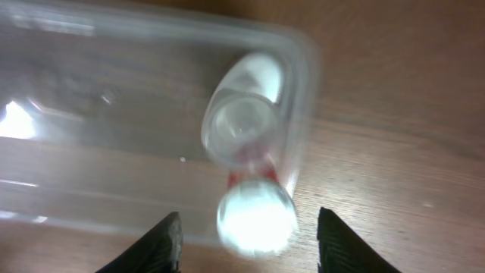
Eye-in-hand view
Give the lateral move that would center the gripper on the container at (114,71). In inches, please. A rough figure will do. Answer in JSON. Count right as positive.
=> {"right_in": -5}
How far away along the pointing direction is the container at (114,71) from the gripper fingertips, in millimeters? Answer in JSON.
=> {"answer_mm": 157}
